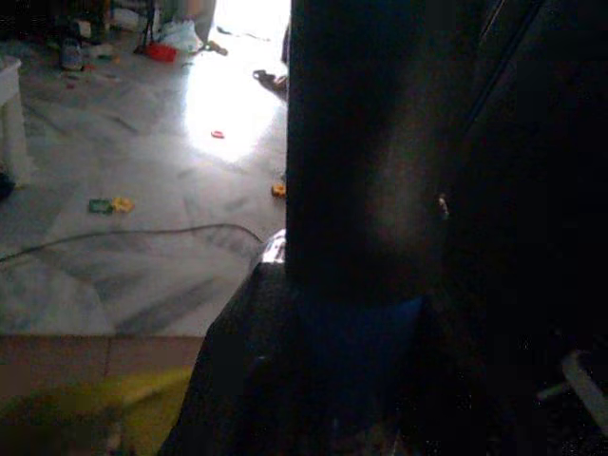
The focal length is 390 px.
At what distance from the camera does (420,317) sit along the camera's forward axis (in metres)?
0.065

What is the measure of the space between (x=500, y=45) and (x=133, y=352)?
108.7 cm

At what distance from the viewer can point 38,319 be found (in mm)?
909

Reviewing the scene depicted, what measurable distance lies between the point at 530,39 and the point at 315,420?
38.59 inches

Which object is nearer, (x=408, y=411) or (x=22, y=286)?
(x=408, y=411)

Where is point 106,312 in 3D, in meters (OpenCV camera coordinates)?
(-0.503, 0.230, 0.984)

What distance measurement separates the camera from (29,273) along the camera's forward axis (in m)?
1.000

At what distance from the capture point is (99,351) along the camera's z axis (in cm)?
89.5

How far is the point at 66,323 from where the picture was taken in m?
0.923

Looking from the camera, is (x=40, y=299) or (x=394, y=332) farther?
(x=40, y=299)

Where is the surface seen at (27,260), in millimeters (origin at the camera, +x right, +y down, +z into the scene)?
(-737, 103, 1026)

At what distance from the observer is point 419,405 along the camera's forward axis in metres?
0.066

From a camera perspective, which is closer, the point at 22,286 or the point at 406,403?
the point at 406,403

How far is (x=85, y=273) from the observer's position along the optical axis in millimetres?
1059

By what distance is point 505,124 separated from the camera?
86.5 cm

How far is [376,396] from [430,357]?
0.012 m
